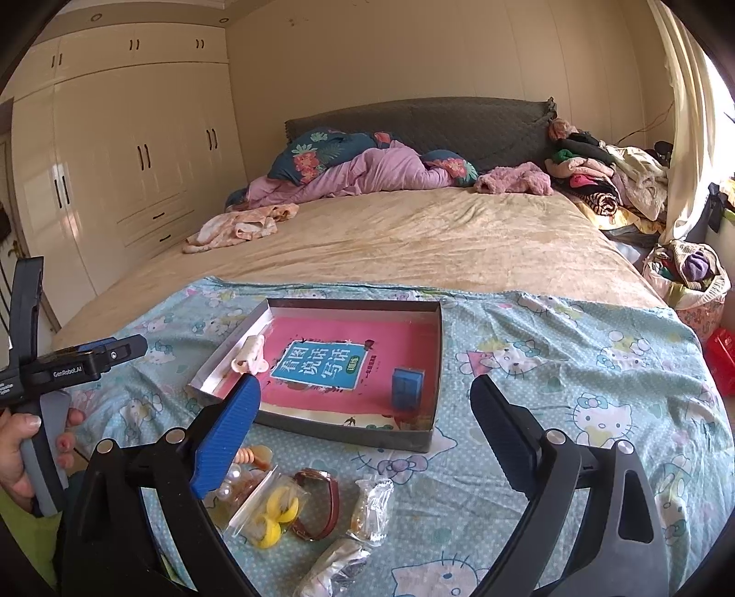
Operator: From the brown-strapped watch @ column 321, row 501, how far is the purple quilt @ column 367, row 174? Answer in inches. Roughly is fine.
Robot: 59 in
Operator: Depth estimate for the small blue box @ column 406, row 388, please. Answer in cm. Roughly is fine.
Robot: 28 cm
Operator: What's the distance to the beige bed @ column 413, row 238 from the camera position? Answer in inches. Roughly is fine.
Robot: 30 in
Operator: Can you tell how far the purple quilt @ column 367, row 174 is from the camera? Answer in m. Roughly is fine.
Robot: 1.43 m
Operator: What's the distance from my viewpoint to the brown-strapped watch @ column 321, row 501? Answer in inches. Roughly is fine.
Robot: 8 in
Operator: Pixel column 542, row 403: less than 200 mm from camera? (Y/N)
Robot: N
